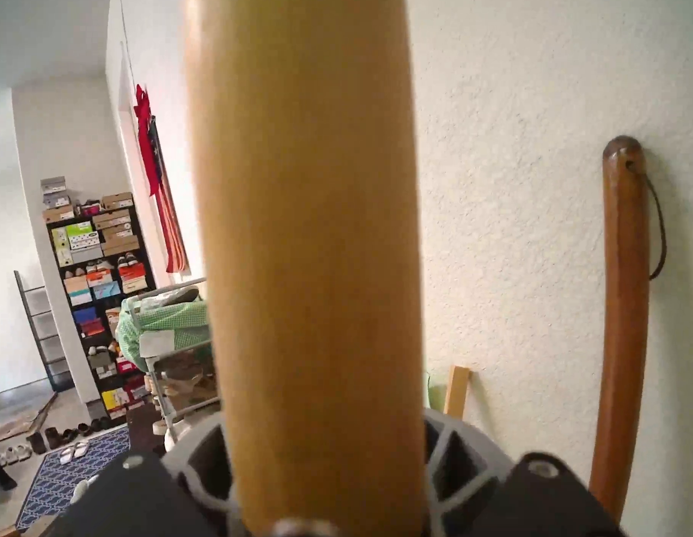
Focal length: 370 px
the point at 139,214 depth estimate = 312.8 centimeters
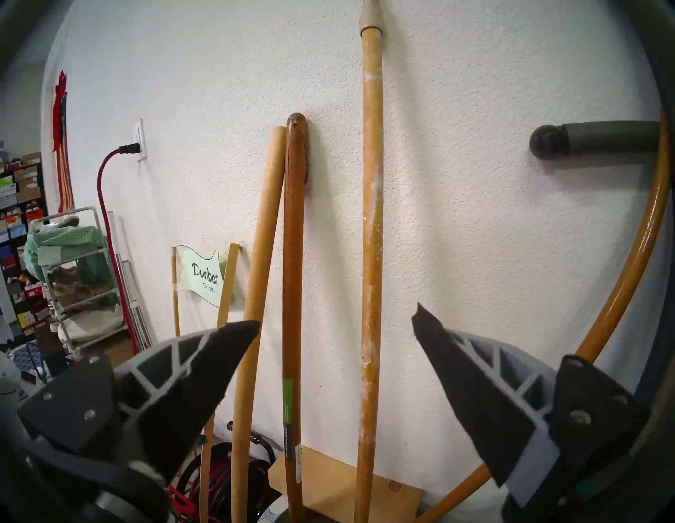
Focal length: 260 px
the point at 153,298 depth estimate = 89.7 centimeters
